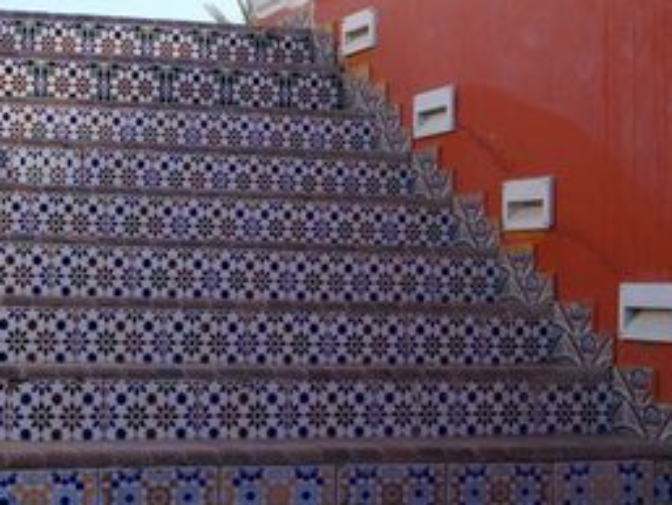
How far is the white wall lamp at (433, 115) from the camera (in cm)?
557.8
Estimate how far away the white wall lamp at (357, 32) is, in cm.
615.2
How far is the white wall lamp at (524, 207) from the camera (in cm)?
501.2
